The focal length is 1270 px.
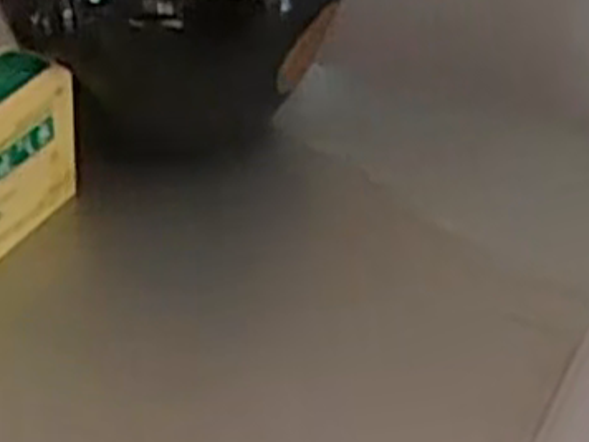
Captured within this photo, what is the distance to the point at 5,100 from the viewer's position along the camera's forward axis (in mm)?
526

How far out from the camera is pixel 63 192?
57.6 cm

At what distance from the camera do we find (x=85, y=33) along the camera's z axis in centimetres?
55.1

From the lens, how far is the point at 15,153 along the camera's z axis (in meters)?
0.535

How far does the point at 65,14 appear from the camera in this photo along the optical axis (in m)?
0.547

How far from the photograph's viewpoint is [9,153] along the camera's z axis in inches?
20.86
